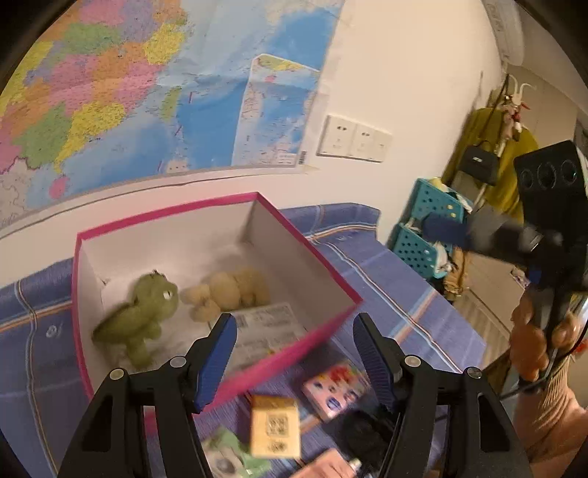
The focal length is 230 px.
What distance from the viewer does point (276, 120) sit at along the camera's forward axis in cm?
31.8

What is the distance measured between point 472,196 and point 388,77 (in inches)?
33.58

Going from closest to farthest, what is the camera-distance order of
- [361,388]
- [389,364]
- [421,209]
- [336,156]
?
[389,364], [361,388], [336,156], [421,209]

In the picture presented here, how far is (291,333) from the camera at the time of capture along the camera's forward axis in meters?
0.295

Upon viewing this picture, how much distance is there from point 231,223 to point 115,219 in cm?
19.5

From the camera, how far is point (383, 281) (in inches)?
17.70

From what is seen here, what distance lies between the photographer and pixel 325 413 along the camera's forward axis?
8.41 inches

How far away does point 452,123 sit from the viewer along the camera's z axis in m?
0.670

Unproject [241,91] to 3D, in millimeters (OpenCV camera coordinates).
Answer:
(-75, -233, 251)

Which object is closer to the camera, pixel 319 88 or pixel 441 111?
pixel 319 88

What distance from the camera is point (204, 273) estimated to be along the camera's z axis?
0.343 meters

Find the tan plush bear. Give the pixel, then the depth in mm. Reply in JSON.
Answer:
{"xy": [228, 291], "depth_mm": 301}

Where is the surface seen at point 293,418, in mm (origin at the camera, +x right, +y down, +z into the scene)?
(-1, 175, 201)

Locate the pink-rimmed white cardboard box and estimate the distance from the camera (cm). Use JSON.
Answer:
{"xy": [309, 245], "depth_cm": 30.1}

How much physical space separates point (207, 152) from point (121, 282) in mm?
241

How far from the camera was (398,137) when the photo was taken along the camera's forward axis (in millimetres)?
526

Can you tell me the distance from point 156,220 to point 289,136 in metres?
0.256

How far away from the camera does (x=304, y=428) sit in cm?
21.2

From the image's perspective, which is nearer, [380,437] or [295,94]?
[380,437]
